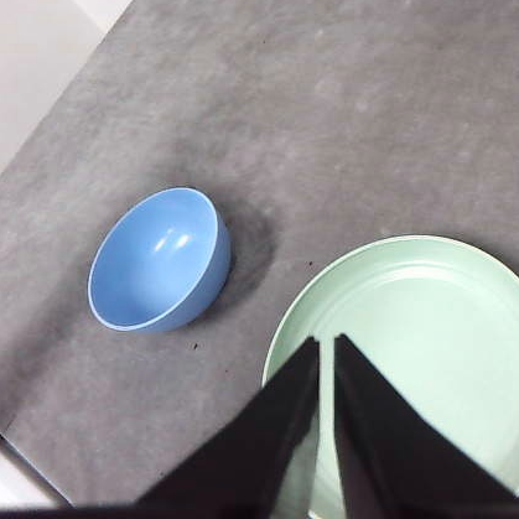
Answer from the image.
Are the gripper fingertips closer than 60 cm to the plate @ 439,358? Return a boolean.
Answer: True
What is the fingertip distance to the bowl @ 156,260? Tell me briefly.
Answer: Straight-line range from the fingertips to the bowl @ 156,260: 44 cm.
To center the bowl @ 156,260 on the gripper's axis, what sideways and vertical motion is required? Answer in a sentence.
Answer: In the gripper's frame, pointing the fingers straight at the bowl @ 156,260 calls for a shift of 16 cm to the left and 16 cm down.
